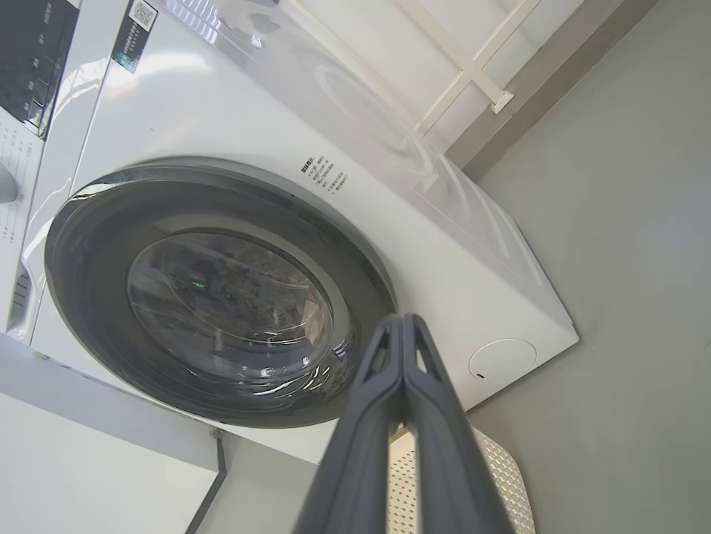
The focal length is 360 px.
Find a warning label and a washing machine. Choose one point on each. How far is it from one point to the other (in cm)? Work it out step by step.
Warning label: pixel (320, 169), depth: about 37.6 cm
Washing machine: pixel (215, 212), depth: about 37.7 cm
Difference in the image plane: about 12.0 cm
Depth difference = 37.7 - 37.6 = 0.1 cm
Distance = sqrt(difference in the image plane^2 + depth difference^2) = sqrt(12.0^2 + 0.1^2) = 12.0 cm
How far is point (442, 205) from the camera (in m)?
0.485
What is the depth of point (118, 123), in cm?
35.3
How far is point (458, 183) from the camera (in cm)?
64.3
